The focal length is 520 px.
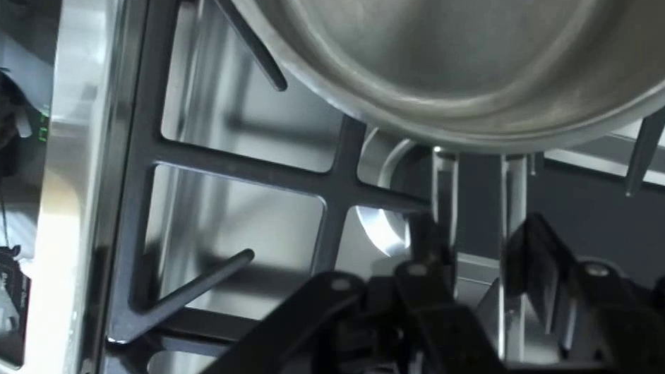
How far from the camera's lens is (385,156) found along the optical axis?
0.309m

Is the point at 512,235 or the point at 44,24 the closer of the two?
the point at 512,235

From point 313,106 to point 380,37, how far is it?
119 mm

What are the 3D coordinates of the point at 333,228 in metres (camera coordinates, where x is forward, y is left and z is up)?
(0.270, -0.001, -0.021)

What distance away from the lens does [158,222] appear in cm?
29.3

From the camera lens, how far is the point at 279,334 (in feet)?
0.335

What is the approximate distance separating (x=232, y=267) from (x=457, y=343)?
19.9cm

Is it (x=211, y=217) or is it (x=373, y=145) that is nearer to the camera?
(x=373, y=145)

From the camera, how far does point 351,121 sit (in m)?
0.260

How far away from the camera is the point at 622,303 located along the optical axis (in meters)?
0.104

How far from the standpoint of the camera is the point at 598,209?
310mm

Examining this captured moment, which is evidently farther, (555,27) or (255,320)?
(255,320)

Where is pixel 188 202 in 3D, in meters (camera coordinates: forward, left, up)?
(0.322, 0.086, -0.010)

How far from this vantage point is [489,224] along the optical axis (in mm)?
304

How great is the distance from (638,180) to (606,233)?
0.060 m

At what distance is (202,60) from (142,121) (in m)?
0.056

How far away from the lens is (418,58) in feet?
0.635
